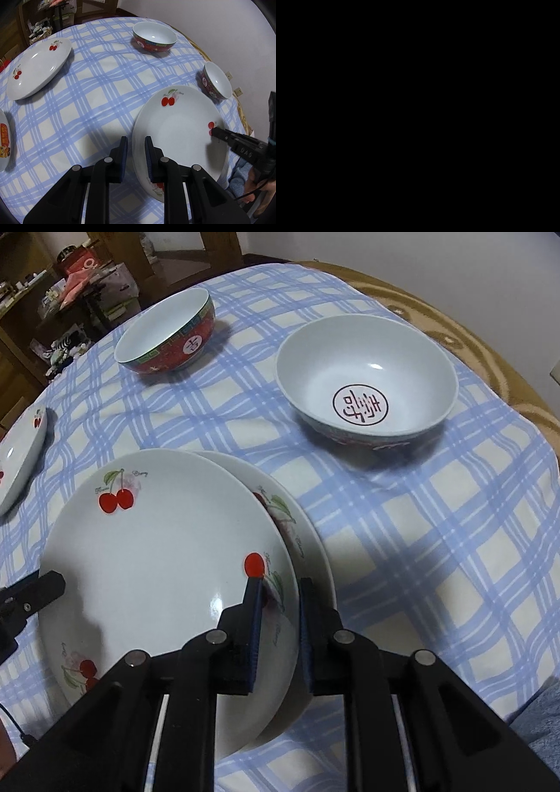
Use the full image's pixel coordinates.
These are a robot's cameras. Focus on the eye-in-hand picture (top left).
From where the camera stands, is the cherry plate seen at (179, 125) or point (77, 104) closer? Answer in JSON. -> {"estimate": "point (77, 104)"}
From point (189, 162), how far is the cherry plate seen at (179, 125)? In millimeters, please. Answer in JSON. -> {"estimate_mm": 69}
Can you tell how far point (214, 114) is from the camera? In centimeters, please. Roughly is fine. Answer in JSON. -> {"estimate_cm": 17}
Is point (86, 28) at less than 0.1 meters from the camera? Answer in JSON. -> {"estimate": false}
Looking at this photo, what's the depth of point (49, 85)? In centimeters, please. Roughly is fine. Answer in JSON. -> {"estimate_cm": 14}
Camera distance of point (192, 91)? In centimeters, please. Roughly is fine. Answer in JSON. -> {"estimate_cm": 16}
